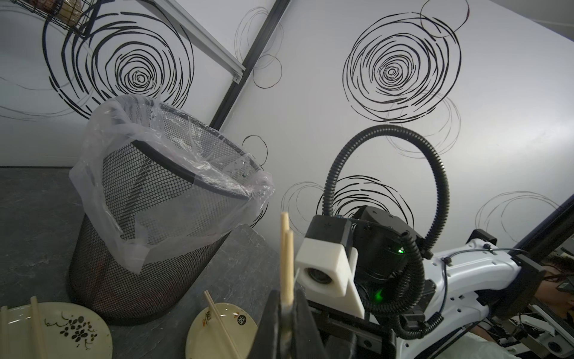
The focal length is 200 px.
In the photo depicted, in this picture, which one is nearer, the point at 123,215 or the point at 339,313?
the point at 339,313

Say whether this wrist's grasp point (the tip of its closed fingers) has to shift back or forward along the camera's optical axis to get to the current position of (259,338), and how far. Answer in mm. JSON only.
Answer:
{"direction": "back", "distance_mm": 32}

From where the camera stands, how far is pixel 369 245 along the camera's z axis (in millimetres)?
211

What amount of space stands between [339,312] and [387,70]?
2.290 feet

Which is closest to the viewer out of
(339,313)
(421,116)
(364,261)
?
(339,313)

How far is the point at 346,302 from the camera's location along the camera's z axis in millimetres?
161

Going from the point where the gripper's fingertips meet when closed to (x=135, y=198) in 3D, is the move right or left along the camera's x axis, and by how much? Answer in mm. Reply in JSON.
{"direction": "left", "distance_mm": 168}

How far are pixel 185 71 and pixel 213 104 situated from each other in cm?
17.1

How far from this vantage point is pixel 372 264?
8.33 inches

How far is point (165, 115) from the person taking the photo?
352mm

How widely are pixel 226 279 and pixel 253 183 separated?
27.9 cm

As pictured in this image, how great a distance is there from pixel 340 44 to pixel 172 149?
2.270 ft

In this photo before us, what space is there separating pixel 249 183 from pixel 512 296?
46.6 cm

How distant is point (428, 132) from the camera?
2.017 feet

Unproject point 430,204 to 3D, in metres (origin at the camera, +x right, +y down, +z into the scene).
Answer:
(0.453, 0.068, 0.622)

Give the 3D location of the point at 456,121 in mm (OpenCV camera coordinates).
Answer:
(509, -166, 593)

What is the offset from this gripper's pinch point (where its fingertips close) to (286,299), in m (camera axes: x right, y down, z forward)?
(0.001, -0.006, -0.014)

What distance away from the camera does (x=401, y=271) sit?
21.3cm

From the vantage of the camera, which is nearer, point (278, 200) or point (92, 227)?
point (92, 227)

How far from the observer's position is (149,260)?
0.240 meters

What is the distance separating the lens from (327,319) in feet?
0.555

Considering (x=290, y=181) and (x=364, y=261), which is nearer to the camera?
(x=364, y=261)

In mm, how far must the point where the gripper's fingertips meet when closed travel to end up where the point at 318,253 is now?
48

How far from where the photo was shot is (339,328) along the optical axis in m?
0.162

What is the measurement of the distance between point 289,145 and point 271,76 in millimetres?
255

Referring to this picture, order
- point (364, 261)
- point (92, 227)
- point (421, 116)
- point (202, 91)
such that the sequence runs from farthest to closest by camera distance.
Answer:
point (202, 91), point (421, 116), point (92, 227), point (364, 261)

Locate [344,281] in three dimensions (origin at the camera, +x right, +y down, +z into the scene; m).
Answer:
(0.040, 0.062, 0.135)
